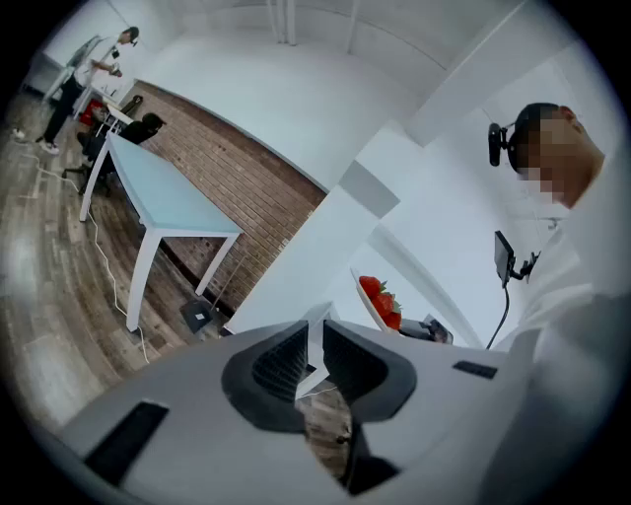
Guess how far the spot at pixel column 231, row 327 is from the lens. [m] Return JSON.

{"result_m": 1.014}

Guess how far the spot at pixel column 190, row 185 is from the lens. [m] Return JSON.

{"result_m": 1.030}

Guess how far the spot at pixel column 188, row 281 is from the lens. [m] Return JSON.

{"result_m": 1.163}

Guess how far the spot at pixel column 312, row 128 is from the lens. [m] Return JSON.

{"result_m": 0.996}

Guess how far the spot at pixel column 223, row 278 is from the lens. [m] Return JSON.

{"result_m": 1.194}

Guess how far the spot at pixel column 304, row 155 is from the lens. [m] Return JSON.

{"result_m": 1.016}

How far is the spot at pixel column 223, row 278 away from the spot at pixel column 225, row 122 (m)? Return JSON.

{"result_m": 1.536}

From this vantage point, how far off is the spot at pixel column 225, row 122 (m)? Return JSON.

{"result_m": 1.080}

